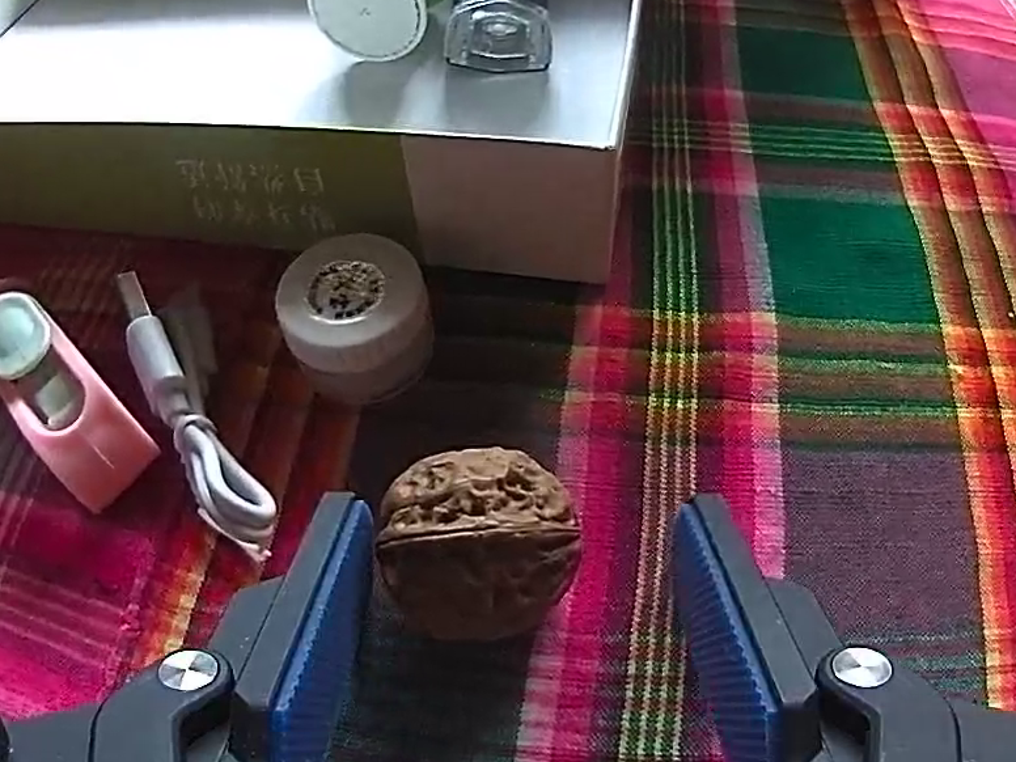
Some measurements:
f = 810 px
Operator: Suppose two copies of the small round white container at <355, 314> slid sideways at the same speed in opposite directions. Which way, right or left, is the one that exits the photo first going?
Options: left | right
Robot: left
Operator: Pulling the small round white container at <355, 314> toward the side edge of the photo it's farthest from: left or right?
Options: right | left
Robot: right
